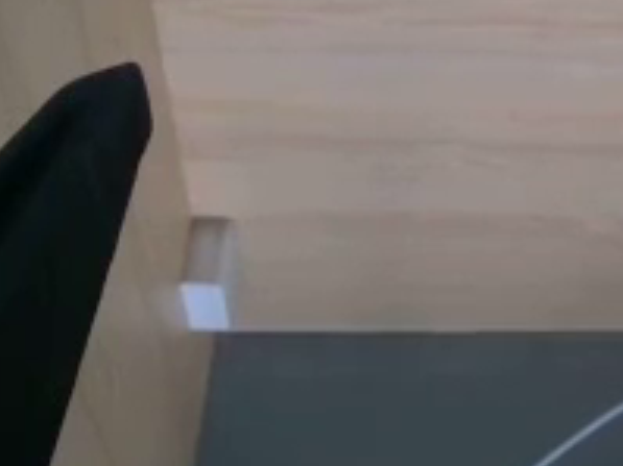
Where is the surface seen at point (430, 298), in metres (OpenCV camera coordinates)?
(0.129, 0.072, 1.114)

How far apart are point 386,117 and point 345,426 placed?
361 millimetres

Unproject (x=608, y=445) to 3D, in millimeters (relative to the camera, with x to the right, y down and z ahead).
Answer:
(310, 224, 1064)

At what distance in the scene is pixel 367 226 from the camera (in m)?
1.02

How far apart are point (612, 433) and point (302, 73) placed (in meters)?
0.52

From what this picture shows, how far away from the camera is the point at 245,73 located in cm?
85.9

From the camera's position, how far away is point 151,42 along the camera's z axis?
0.81m

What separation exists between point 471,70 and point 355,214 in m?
0.22

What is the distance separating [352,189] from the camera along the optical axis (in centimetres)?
97.5

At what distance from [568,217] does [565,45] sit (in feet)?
0.75

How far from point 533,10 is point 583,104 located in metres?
0.12

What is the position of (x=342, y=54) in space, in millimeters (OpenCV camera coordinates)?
(25, -145, 840)

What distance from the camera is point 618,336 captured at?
112.4 centimetres

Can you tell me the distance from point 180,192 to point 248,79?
0.476 ft

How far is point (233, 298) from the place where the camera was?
3.389ft

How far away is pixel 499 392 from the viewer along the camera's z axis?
1.10 m

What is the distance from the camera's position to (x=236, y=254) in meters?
1.03

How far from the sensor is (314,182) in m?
0.97
